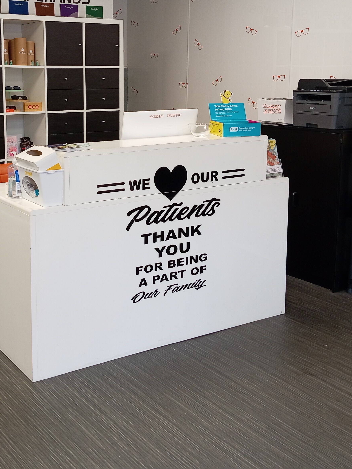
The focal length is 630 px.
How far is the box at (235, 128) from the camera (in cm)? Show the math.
Edge pixels: (209, 128), (260, 128)
True size ≈ 28.7 cm
Apparent size = 260 - 209 = 51 px
Distance from the camera = focal length * true size / apparent size = 630 * 28.7 / 51 = 354.5 cm
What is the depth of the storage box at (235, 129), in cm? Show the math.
Edge pixels: (209, 128), (261, 128)
True size ≈ 28.8 cm
Apparent size = 261 - 209 = 52 px
Distance from the camera = focal length * true size / apparent size = 630 * 28.8 / 52 = 348.9 cm
